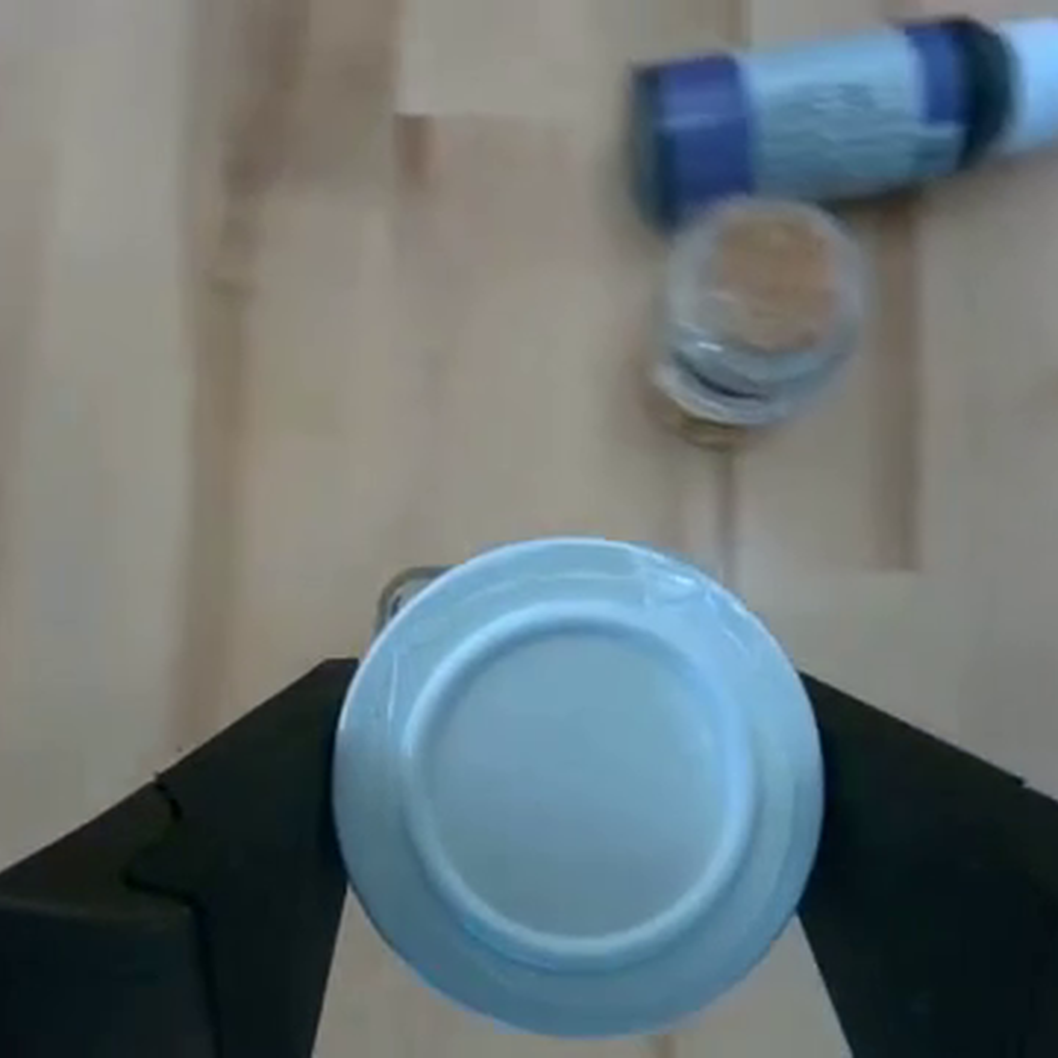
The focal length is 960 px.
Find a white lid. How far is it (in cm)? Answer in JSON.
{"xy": [577, 765], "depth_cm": 8.4}
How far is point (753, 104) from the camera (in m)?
0.203
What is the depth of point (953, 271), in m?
0.231
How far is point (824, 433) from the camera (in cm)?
22.8
